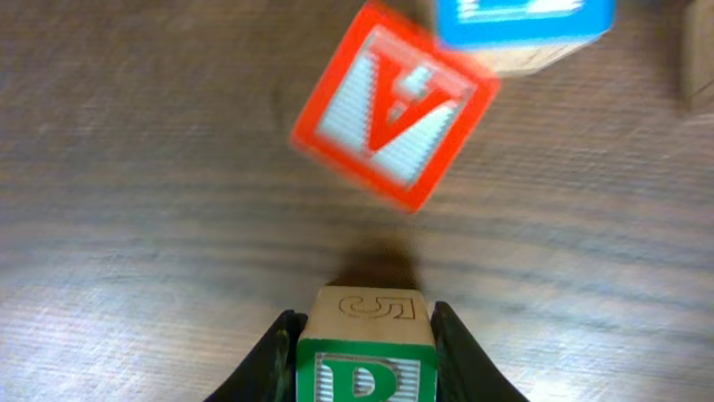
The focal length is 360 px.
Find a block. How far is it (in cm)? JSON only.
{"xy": [365, 344], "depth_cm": 7.5}
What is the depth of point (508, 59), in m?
0.081
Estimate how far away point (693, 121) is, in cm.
9.8
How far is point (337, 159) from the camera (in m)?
0.075
